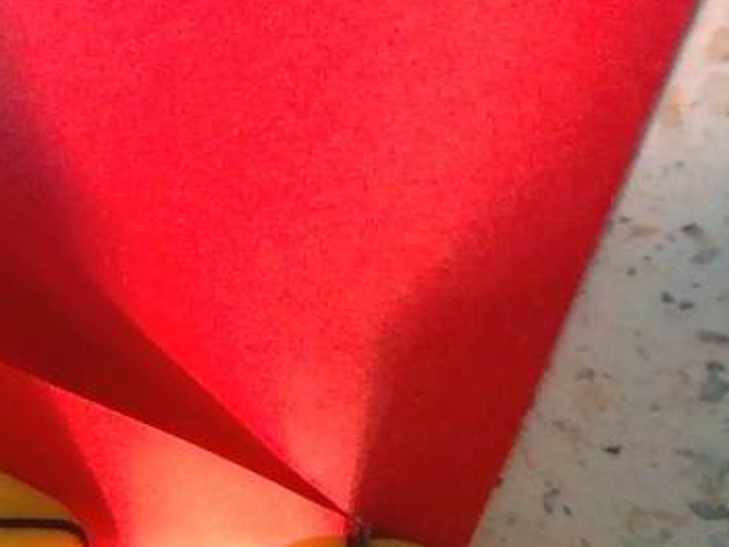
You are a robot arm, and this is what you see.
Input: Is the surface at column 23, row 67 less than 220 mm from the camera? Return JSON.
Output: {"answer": true}
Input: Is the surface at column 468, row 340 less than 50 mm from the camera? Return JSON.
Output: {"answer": false}
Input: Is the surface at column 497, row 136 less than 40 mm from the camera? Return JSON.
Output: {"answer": false}
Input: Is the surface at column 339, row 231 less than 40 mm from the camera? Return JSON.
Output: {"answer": false}
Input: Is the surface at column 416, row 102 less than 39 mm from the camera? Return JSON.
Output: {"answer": false}
